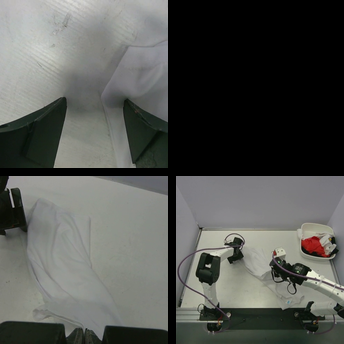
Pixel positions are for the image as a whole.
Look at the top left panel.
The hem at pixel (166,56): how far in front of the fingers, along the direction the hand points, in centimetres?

2.6 centimetres

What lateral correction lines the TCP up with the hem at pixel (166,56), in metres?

0.070 metres right

